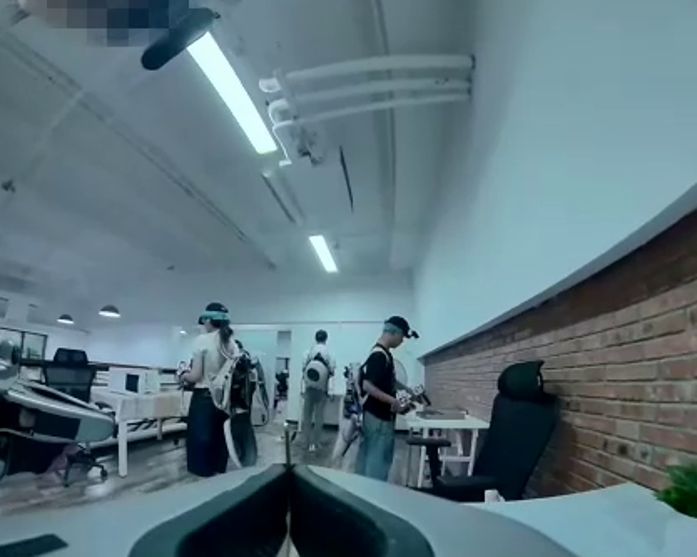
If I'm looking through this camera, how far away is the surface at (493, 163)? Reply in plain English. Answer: It's roughly 1.41 meters from the lens.
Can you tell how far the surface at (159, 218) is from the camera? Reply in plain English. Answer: Approximately 3.19 meters.
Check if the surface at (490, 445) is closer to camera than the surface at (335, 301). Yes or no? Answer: Yes
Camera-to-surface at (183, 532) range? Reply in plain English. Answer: I'd say 0.03 meters.
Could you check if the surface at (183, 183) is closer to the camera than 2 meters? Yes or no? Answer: No
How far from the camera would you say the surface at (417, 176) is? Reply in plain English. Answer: Its depth is about 2.83 meters.
